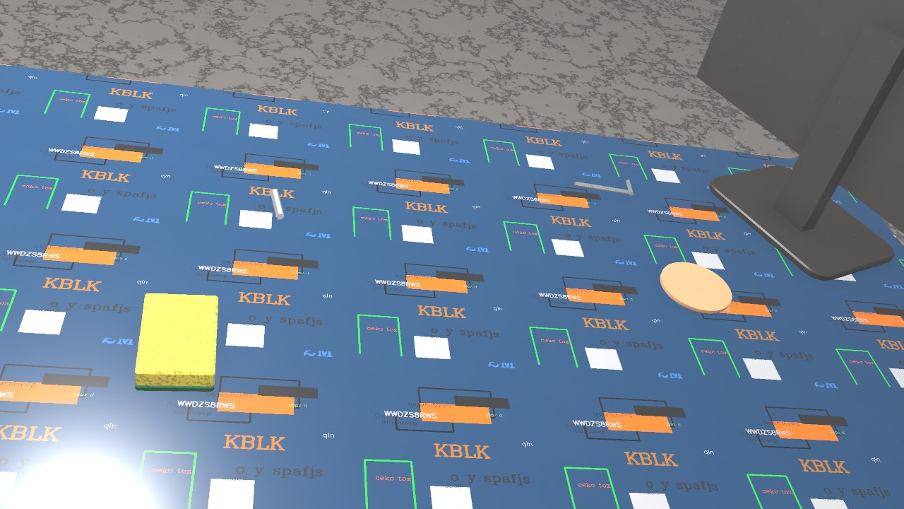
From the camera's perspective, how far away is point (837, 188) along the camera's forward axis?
1359 millimetres

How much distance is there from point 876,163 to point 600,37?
2.75 meters

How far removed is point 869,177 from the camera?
1.16 meters

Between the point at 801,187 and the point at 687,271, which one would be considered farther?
the point at 801,187

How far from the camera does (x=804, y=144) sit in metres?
1.20

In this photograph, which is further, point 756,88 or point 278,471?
point 756,88

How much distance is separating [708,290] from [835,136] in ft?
0.88

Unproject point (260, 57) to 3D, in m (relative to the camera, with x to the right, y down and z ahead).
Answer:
(-0.639, -0.657, 3.088)

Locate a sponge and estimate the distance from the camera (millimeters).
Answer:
(177,343), 833 millimeters

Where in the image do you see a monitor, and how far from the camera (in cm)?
[823,114], 116.5 cm

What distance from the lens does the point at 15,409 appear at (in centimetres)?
77.3

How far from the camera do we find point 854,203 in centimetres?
133.3

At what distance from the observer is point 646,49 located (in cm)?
377.6

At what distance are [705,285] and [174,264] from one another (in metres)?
0.61

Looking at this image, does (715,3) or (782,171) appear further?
(715,3)

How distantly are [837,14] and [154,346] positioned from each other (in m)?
0.90

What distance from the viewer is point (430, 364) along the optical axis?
91.1 centimetres

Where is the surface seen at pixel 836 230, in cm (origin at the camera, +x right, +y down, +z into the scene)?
(51.9, -3.3, 124.7)

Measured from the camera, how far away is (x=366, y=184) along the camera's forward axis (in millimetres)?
1127
